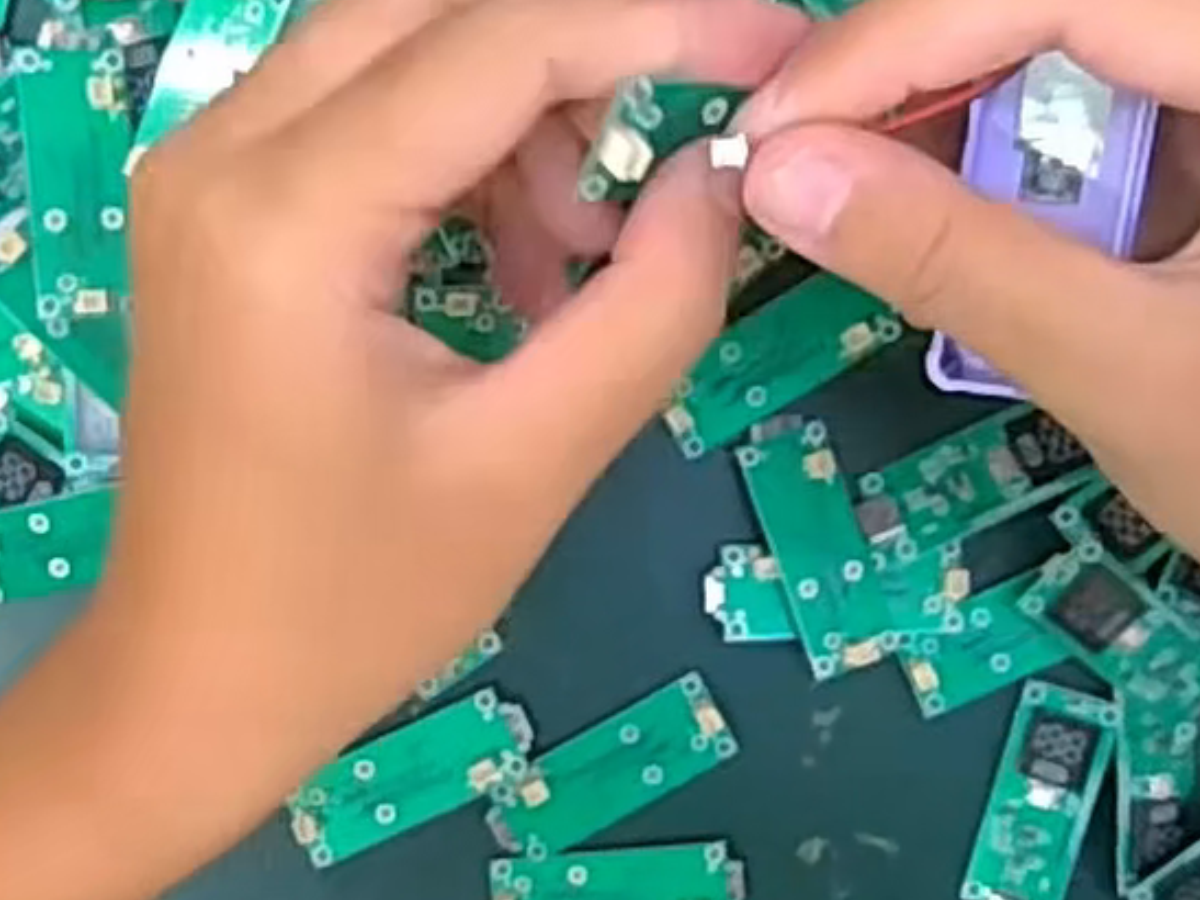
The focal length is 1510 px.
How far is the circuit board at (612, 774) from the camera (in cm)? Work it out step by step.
Opposite edges: (493, 836), (720, 710)
True size ≈ 5.3 cm
Size in the image = √((720 - 493)² + (836 - 710)²) = 260 px
Distance from the camera = focal length · true size / size in the image = 1510 · 5.3 / 260 = 30.8 cm
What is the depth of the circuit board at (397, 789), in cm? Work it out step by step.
Opposite edges: (290, 830), (530, 724)
True size ≈ 5.3 cm
Size in the image = √((530 - 290)² + (830 - 724)²) = 262 px
Distance from the camera = focal length · true size / size in the image = 1510 · 5.3 / 262 = 30.5 cm
